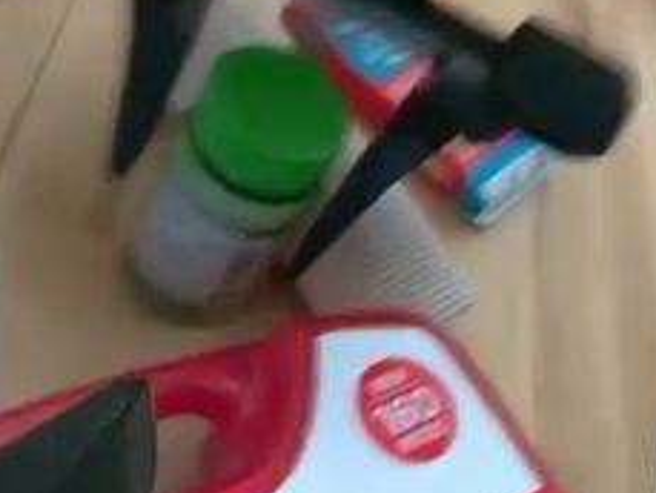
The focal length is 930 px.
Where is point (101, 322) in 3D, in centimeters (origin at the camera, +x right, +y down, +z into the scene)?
(-9.0, 3.0, 37.1)

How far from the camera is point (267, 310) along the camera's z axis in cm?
40.5

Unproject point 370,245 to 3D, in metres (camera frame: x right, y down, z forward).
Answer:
(0.019, -0.001, 0.410)

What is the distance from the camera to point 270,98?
33.5 cm

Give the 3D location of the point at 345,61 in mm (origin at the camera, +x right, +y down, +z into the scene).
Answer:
(8, -82, 416)

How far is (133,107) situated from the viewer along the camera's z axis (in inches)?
11.65

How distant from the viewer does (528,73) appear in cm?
27.6

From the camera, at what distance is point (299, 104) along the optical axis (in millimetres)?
340

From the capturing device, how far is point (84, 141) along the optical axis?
420 mm

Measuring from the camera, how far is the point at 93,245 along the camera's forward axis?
391mm

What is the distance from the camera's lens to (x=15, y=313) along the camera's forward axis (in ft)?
1.159

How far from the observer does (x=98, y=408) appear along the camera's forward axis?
9.5cm
